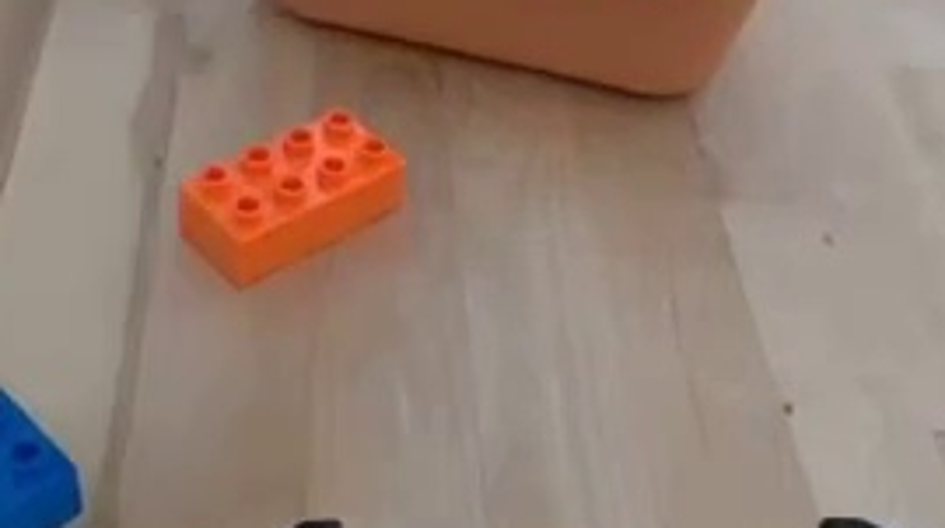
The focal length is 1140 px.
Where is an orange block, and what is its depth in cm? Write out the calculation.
Location: (302, 190)
Opposite edges: (195, 243), (386, 147)
Size in pixels = √((386 - 195)² + (243 - 147)²) = 214 px
Physical size ≈ 6.4 cm
Distance from the camera = focal length × physical size / size in pixels = 1140 × 6.4 / 214 = 34.1 cm
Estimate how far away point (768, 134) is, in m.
0.428
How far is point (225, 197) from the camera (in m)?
0.331
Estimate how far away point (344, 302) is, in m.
0.337
